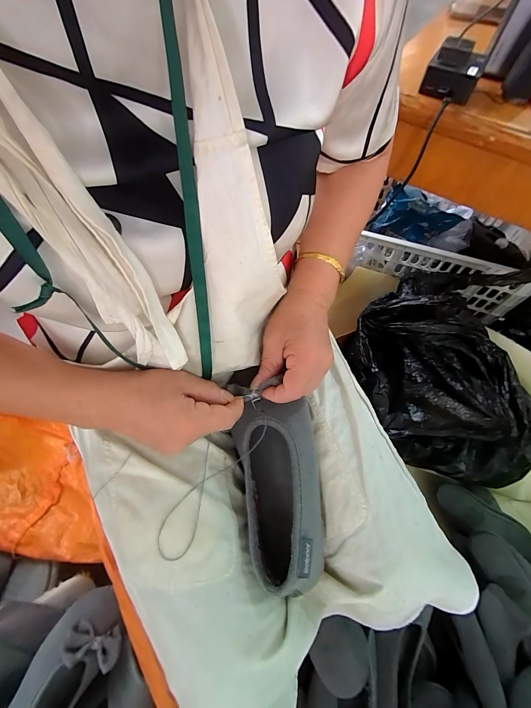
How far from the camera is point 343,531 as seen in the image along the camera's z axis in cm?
29.0

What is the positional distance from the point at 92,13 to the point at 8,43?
34mm

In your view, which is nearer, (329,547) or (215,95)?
(215,95)

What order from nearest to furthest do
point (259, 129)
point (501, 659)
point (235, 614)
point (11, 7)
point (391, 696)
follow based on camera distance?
point (11, 7) < point (259, 129) < point (235, 614) < point (391, 696) < point (501, 659)

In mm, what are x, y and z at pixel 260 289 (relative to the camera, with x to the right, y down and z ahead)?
(-4, -54, 242)

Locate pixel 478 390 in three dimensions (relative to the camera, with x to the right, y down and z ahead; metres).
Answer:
(0.407, 0.069, 0.548)

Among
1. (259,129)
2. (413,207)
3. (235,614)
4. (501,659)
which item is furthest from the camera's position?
(413,207)

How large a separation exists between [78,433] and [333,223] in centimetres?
38.3

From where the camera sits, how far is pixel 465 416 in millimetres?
559

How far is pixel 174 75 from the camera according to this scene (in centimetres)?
12.9

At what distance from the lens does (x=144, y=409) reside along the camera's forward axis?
0.243m

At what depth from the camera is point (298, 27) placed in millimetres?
143

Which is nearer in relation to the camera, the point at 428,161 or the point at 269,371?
the point at 269,371

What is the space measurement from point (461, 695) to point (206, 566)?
21.18 inches

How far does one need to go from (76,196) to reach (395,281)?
83.1cm

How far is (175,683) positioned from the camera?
0.791 feet

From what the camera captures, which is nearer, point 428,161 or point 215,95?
point 215,95

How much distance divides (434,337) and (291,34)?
55.4 centimetres

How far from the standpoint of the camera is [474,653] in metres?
0.451

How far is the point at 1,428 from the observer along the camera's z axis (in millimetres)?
591

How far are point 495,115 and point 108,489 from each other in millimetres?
686

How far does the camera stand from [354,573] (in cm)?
28.1

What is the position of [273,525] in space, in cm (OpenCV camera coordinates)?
(0.9, 19.0, 31.6)
